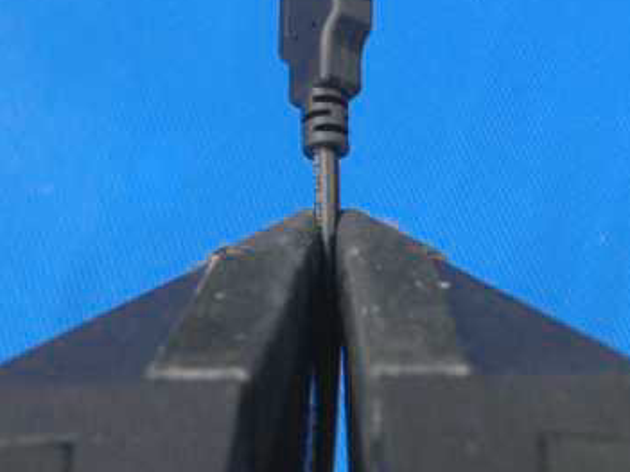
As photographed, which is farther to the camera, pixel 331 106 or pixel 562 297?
pixel 562 297

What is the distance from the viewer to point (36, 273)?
0.820 ft

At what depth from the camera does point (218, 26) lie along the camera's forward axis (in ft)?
0.91

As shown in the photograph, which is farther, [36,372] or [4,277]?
[4,277]

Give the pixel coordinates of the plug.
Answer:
(329, 221)

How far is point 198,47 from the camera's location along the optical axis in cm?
27.6

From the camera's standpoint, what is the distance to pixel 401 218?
263 mm

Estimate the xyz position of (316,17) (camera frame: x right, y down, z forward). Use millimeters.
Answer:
(0, -32, 167)

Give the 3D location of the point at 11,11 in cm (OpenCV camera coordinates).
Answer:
(-7.2, -5.3, 27.5)

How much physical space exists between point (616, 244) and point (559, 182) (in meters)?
0.02

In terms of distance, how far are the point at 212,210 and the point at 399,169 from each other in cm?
4.4

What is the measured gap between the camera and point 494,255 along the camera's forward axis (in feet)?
0.86

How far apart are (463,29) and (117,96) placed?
8.6cm

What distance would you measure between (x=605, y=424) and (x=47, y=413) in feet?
0.12

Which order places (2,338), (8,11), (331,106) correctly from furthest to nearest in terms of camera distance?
(8,11) → (2,338) → (331,106)

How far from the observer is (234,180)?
263 millimetres

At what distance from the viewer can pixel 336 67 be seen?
164 mm

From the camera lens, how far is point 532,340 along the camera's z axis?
0.307 ft
